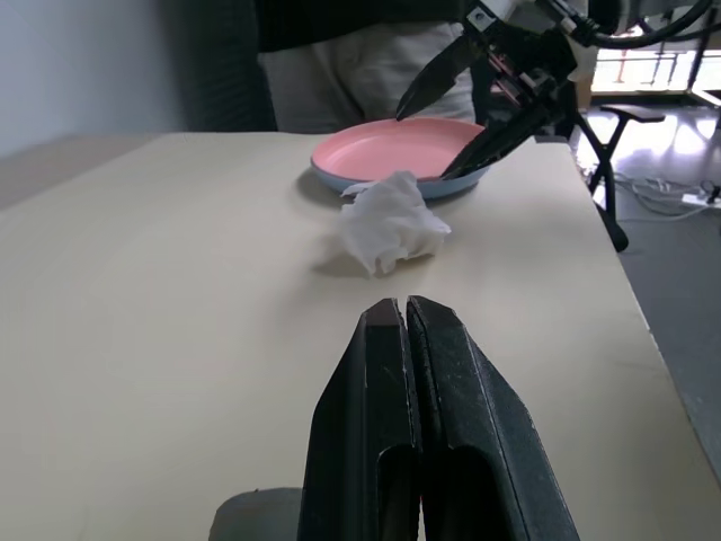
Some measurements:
**Check whether the camera can see a light blue plate. Reply YES or NO.**
YES

**Guess how far the person is from the lens. Round it. It may not be in the frame, in which case answer 'none'.**
79 centimeters

